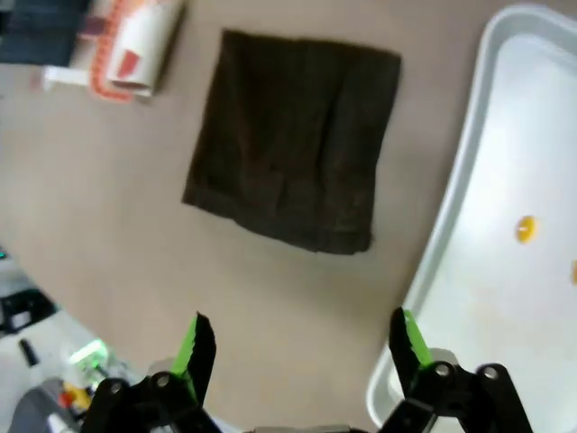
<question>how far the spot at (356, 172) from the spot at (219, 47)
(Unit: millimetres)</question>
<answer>174</answer>
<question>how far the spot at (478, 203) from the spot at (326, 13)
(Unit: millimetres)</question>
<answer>192</answer>
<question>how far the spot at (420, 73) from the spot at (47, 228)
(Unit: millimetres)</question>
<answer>517</answer>
